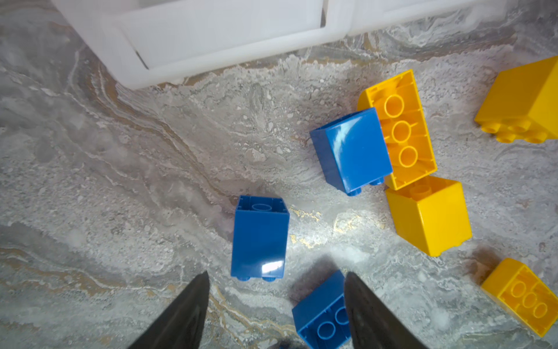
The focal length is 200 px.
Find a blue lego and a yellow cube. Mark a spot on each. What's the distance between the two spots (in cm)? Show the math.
Blue lego: pixel (262, 213), depth ~ 11.5 cm
Yellow cube: pixel (427, 206), depth ~ 12.4 cm
Gap across the image ~ 10.4 cm
Depth gap = 12.4 - 11.5 = 0.9 cm
Total distance = sqrt(gap across the image**2 + depth gap**2) = sqrt(10.4**2 + 0.9**2) = 10.4 cm
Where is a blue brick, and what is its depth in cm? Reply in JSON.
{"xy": [320, 316], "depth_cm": 14.2}
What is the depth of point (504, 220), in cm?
17.0
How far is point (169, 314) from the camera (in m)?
0.068
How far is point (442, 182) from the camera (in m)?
0.130
